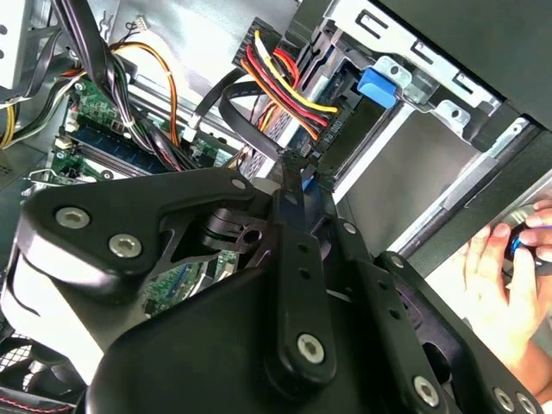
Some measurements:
Pixel column 180, row 71 is farther from the camera than pixel column 306, row 14 by 17.1 centimeters.
The depth at pixel column 128, row 300 is 6.9 centimeters.
Looking through the camera, pixel column 342, row 336 is about 7.9 centimeters away.
Looking through the camera, pixel column 536, row 102 is about 13.5 centimeters away.
